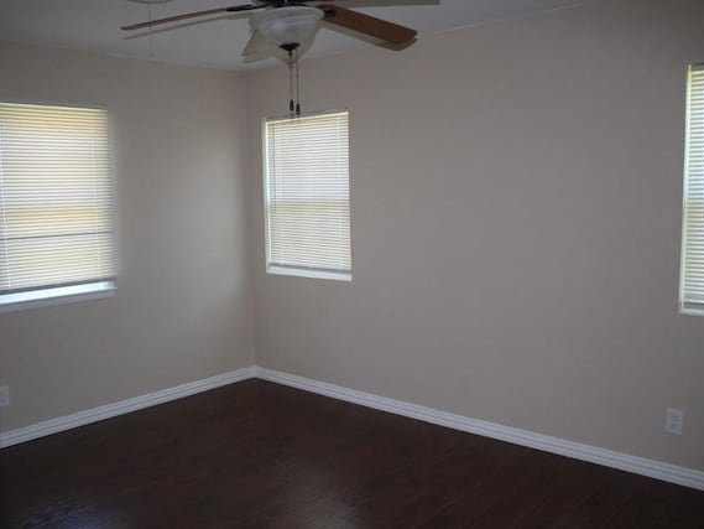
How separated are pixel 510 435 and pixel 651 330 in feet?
3.47

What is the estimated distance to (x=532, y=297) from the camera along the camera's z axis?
366 centimetres

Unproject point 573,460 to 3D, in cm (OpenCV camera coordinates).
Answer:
(123, 109, 354)

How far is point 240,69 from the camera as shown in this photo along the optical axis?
488cm

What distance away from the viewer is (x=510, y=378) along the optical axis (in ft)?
12.4

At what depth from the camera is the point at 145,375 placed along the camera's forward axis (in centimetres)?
453

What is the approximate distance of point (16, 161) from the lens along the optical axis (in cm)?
380

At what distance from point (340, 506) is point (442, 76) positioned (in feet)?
8.37

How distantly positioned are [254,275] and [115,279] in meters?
1.18

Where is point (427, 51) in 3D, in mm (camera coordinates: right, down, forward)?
(469, -1325, 3944)

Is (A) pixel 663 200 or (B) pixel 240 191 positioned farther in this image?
(B) pixel 240 191

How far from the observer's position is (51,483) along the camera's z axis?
3.35m

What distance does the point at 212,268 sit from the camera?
4906mm

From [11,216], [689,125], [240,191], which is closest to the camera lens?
[689,125]

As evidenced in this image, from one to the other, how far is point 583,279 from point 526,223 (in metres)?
0.44

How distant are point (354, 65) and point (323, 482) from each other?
8.89 feet

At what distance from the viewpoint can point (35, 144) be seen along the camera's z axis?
3.89 metres

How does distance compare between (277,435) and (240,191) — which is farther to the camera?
(240,191)

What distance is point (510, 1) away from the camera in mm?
3230

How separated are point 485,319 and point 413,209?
0.84 meters

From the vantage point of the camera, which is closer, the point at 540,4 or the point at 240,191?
the point at 540,4

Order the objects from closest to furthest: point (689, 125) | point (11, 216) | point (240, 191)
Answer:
1. point (689, 125)
2. point (11, 216)
3. point (240, 191)

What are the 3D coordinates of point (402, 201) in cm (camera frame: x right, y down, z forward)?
(33, -42, 417)
